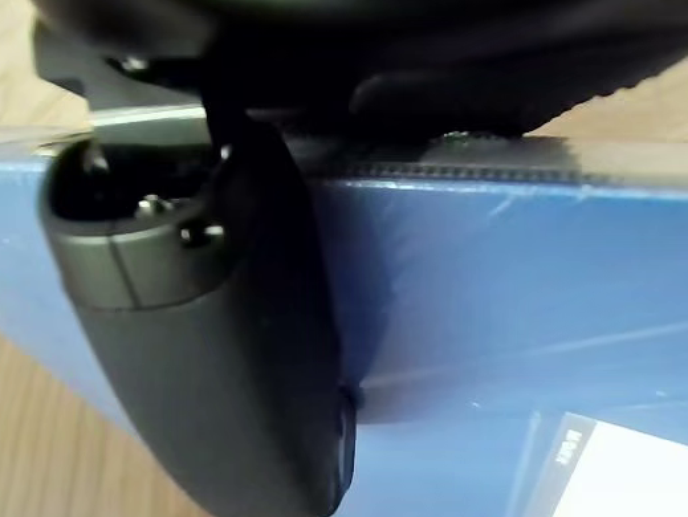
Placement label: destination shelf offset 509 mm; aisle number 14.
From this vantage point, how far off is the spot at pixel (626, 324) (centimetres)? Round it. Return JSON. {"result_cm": 7}
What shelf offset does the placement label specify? 509 mm
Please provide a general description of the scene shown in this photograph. The photograph is a close-up of a blue object with a shiny surface, resting on what appears to be a light wood-grained surface. Dark parts, apparently belonging to a gripper, extend across the top and down the left side of the view. A white area with a grey border is partly visible in the lower right corner.
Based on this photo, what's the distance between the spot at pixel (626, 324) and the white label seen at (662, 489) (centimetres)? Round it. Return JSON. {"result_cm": 6}
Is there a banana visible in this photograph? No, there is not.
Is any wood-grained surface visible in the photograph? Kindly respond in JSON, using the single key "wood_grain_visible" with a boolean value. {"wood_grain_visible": true}
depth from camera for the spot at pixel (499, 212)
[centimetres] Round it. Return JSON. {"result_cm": 6}
